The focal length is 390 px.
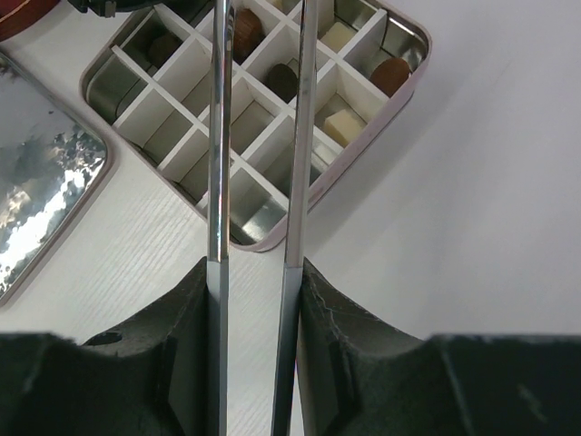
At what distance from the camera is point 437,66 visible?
0.303m

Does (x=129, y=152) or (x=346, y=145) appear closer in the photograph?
(x=346, y=145)

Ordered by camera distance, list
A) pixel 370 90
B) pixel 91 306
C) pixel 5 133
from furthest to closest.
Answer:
pixel 5 133
pixel 91 306
pixel 370 90

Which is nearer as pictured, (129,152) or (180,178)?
(180,178)

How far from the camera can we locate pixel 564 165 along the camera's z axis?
0.286 m

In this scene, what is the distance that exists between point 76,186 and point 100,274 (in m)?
0.078

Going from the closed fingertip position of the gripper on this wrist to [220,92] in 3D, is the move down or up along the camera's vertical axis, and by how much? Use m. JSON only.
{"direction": "up", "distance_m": 0.053}

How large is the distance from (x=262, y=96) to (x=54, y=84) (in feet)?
0.677

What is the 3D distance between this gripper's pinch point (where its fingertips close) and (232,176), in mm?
124

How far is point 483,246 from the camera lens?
28.5 centimetres

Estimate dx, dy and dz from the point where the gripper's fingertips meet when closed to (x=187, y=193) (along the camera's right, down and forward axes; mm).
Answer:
(-64, -36, 141)

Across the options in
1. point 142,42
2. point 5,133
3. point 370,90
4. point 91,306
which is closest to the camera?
point 370,90

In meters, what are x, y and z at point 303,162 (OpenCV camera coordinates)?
(0.004, -0.016, 0.115)

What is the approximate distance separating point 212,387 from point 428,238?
8.83 inches

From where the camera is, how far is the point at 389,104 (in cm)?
25.4

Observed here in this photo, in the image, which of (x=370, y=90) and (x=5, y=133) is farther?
(x=5, y=133)

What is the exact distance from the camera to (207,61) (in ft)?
0.961

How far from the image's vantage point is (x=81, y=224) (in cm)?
31.6

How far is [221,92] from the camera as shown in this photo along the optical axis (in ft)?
0.362

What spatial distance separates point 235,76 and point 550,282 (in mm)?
255

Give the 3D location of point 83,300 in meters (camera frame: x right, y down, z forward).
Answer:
(-0.170, 0.067, 0.307)

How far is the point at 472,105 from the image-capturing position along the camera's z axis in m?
0.297

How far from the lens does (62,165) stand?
32.2 cm

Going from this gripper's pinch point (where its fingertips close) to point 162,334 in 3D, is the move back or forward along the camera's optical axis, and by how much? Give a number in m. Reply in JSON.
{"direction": "back", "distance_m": 0.075}

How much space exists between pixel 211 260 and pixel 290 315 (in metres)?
0.028

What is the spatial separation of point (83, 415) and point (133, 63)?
290 mm

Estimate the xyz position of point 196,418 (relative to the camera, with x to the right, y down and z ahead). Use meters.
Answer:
(-0.019, 0.041, 0.078)
